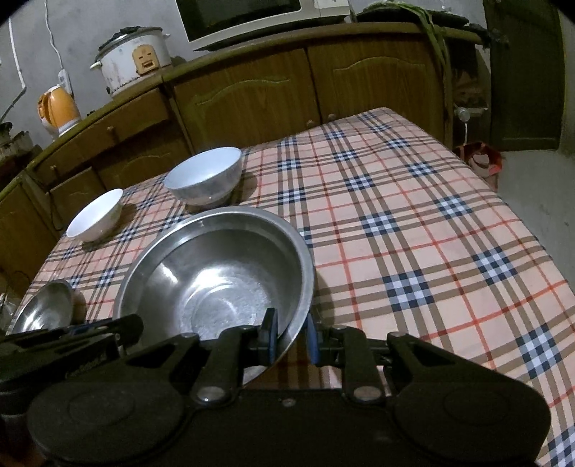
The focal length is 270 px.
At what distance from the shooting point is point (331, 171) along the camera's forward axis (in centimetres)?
41.9

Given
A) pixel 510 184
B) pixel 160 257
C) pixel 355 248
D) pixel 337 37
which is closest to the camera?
pixel 160 257

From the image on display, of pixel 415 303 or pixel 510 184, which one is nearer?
pixel 415 303

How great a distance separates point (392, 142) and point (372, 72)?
1.017ft

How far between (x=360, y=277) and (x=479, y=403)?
0.734 feet

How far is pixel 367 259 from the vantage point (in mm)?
279

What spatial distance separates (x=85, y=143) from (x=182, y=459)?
0.922 m

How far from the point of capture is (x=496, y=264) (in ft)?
0.733

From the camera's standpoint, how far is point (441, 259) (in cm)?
25.2

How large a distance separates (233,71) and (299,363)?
0.653 m

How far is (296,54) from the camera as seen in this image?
1.737 ft

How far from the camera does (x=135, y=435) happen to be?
0.121ft

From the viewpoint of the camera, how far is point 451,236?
0.878ft

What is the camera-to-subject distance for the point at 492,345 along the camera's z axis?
6.87 inches

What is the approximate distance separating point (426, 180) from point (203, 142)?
0.575 m

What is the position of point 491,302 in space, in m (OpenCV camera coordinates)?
(0.191, 0.048, 0.200)

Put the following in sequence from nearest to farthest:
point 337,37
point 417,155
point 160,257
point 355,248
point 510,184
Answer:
point 160,257 → point 355,248 → point 417,155 → point 337,37 → point 510,184

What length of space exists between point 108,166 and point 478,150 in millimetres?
1573

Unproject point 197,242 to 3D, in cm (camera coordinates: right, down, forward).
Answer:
(-8.1, -0.9, 22.6)

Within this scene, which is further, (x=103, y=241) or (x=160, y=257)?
(x=103, y=241)

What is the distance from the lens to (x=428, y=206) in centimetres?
31.0

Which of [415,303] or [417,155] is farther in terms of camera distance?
[417,155]

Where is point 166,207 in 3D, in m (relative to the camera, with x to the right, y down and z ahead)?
(-0.234, -0.086, 0.468)
